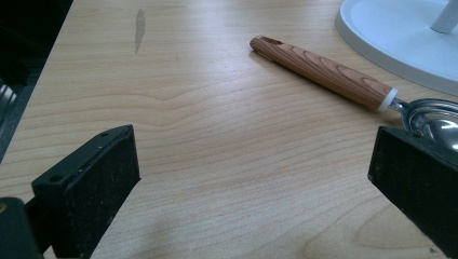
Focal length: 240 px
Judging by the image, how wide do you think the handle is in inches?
The handle is roughly 0.7 in across.
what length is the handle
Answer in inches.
The longest side of the handle is approximately 4.7 in.
